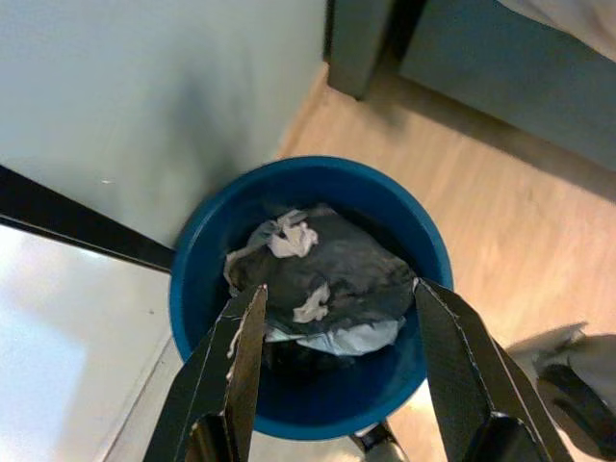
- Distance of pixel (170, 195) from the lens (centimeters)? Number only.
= 41.7
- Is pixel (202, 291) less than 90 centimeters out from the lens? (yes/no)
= Yes
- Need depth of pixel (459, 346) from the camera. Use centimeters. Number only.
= 8.2
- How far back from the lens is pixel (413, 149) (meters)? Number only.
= 0.742
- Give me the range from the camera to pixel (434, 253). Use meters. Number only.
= 0.420
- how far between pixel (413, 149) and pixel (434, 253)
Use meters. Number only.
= 0.373
